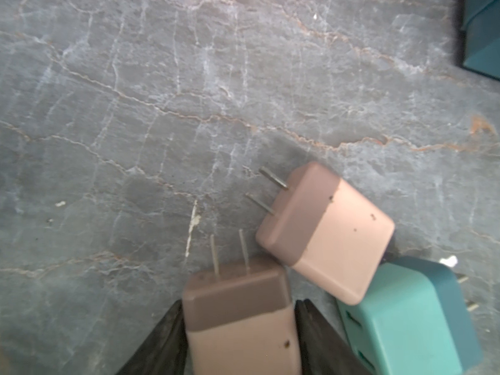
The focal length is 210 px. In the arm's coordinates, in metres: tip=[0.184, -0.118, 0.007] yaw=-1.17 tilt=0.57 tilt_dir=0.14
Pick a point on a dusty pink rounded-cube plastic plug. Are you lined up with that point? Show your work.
Dusty pink rounded-cube plastic plug: at (235, 327)
Where the gripper would land: (241, 308)
Offset right in the image ≈ -0.006 m
Offset up in the image ≈ 0.002 m
Image right, in the arm's axes = (cos(yaw), sin(yaw)) = (cos(-1.17), sin(-1.17)) = (0.390, -0.921)
Image up, in the arm's axes = (-sin(yaw), cos(yaw)) = (0.921, 0.390)
Move = offset right * image right + offset up * image up = -0.006 * (0.390, -0.921) + 0.002 * (0.921, 0.390) = (0.000, 0.006) m
Target = tip + move = (0.184, -0.118) + (0.000, 0.006) = (0.184, -0.112) m
Length of the move = sqrt(0.000^2 + 0.006^2) = 0.006 m
Lined up (within 0.02 m)? 0.006 < 0.02, so yes
